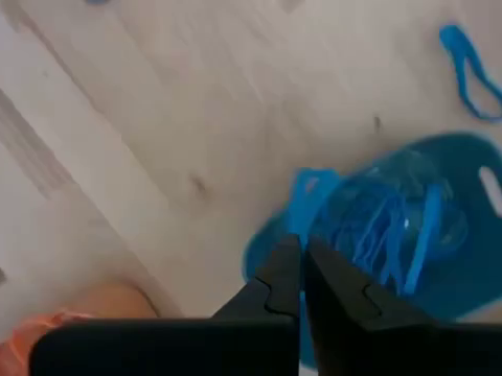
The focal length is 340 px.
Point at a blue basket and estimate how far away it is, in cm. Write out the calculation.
Position in the image: (471, 280)
Edge pixels: (467, 132), (470, 311)
Size in the image = sqrt((470 - 467)**2 + (311 - 132)**2) = 179 px
Physical size ~ 10.6 cm
Distance from the camera = focal length * physical size / size in the image = 340 * 10.6 / 179 = 20.1 cm
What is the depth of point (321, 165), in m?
0.236
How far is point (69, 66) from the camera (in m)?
0.226
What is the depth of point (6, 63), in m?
0.226
